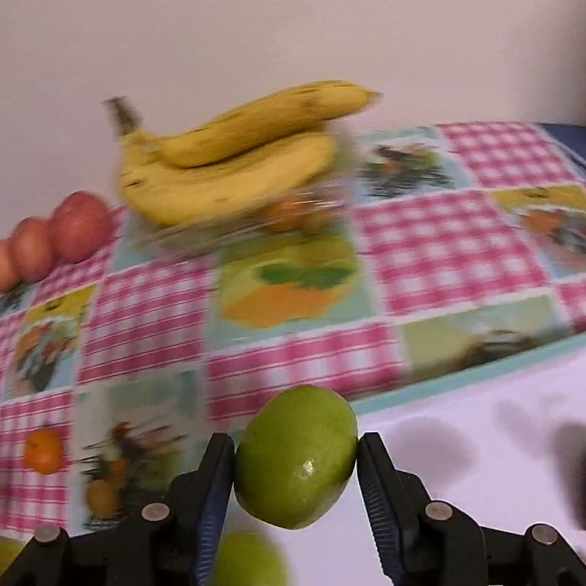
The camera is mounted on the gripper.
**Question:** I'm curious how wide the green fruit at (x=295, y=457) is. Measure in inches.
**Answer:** 1.4 in

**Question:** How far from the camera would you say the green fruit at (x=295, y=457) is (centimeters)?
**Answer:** 10.4 cm

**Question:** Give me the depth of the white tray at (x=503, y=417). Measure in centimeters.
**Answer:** 17.6 cm

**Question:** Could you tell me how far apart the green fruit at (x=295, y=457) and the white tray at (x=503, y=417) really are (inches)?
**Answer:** 5.4 in

